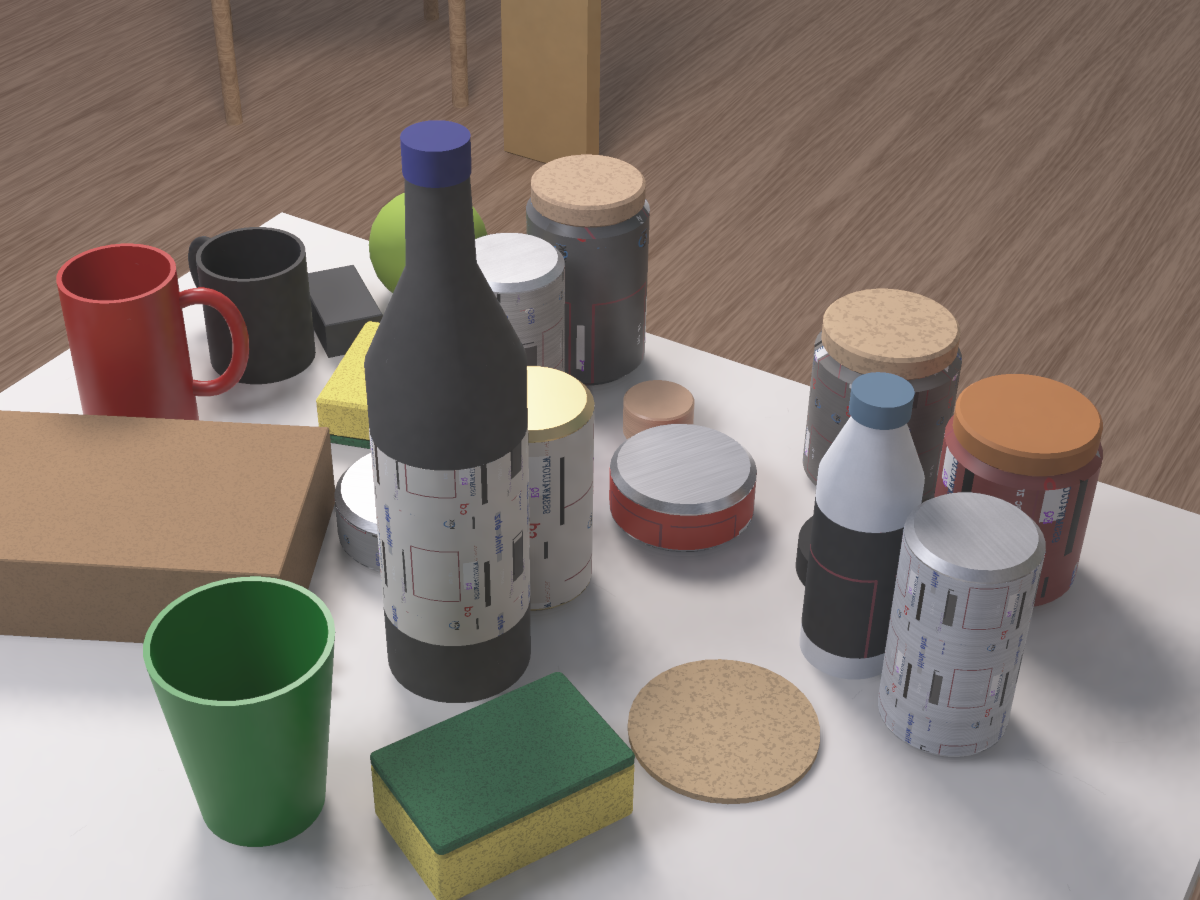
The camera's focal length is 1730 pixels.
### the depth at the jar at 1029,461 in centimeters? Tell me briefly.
Depth: 88.9 cm.

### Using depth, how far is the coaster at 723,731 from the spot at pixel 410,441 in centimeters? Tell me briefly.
Approximately 22.2 cm.

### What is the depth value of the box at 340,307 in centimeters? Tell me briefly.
Approximately 114.5 cm.

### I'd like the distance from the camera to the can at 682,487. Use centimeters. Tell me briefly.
Estimated at 97.9 cm.

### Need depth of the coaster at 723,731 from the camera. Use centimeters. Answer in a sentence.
The camera is 86.9 cm from the coaster at 723,731.

